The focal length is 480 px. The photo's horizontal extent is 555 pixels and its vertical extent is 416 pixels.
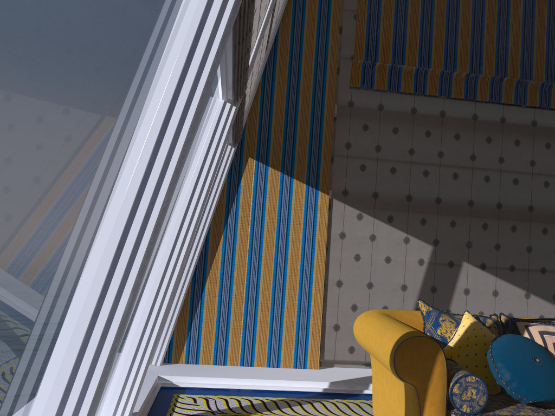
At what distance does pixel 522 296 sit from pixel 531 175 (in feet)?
4.15

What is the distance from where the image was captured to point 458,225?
4908 mm

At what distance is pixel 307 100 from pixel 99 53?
802 inches

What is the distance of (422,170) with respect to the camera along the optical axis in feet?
16.1

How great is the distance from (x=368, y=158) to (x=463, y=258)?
140 cm

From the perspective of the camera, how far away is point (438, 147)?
16.2 ft

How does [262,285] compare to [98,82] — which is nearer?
[262,285]

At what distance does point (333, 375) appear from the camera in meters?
4.47

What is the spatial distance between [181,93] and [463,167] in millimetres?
3983

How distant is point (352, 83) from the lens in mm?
4792

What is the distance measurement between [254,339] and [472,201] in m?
2.61

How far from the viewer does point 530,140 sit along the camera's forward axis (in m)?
5.05

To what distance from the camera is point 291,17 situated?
480 centimetres

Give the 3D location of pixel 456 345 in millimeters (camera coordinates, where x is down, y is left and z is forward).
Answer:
(829, -1050, 3000)

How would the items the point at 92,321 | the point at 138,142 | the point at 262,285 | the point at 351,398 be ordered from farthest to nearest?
the point at 138,142 → the point at 262,285 → the point at 351,398 → the point at 92,321

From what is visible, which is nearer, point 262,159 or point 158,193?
point 158,193

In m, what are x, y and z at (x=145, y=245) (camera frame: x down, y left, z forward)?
(0.10, 0.47, 1.57)

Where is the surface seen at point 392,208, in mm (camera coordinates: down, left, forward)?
(-49, -1049, 4836)

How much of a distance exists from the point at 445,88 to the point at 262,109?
1.88m

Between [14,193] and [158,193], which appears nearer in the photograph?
[158,193]

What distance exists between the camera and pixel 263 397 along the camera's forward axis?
155 inches

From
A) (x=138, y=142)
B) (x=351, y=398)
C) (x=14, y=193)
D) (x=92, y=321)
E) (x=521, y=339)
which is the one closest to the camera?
(x=92, y=321)

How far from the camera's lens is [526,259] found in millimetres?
4972
